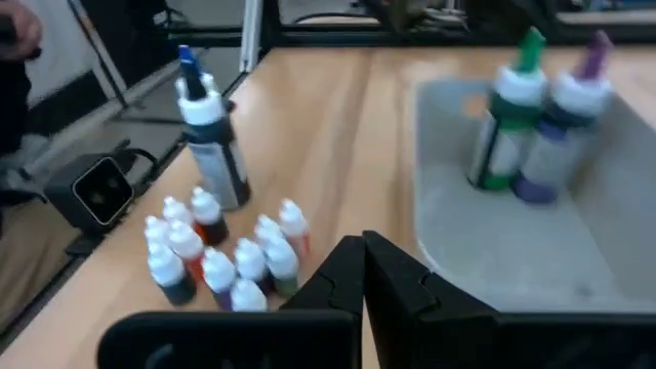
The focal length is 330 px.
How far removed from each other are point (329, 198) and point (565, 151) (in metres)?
0.18

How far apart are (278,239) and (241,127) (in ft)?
0.74

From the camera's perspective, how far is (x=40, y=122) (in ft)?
6.17

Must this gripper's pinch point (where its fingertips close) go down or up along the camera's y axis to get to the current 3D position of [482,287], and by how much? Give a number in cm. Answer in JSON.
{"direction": "down", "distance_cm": 4.7}

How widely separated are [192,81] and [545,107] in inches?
9.48

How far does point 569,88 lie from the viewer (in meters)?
0.21

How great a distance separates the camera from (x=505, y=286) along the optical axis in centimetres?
21.1

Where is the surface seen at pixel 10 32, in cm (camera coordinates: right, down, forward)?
(-42.8, -20.5, 44.2)

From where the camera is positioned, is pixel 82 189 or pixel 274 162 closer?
pixel 82 189

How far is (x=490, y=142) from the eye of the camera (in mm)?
247

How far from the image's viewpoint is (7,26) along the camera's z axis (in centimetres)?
43.7

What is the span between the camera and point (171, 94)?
8.220 feet

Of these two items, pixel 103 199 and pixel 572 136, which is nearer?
pixel 572 136

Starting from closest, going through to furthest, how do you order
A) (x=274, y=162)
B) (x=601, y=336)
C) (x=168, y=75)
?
(x=601, y=336)
(x=274, y=162)
(x=168, y=75)

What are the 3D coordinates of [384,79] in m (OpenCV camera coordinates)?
(0.077, -0.149, 0.466)

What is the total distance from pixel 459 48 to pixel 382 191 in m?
0.37

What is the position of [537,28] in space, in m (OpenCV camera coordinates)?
(0.166, -0.126, 0.262)

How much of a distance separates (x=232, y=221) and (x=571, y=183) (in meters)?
0.28

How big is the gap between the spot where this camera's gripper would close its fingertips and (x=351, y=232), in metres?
0.15

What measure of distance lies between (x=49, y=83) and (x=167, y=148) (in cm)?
218.3

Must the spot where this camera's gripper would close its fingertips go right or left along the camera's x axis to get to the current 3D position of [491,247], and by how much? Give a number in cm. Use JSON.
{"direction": "right", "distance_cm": 10.5}

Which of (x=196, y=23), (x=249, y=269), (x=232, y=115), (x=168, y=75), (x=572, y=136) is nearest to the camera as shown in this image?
(x=249, y=269)

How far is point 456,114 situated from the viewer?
0.28 meters

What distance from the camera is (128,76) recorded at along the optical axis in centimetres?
246.7

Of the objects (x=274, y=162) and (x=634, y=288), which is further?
(x=274, y=162)

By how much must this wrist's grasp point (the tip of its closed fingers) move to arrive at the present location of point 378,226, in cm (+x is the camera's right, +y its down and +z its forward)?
(2.8, 1.3, 15.0)

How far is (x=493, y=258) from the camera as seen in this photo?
0.23 m
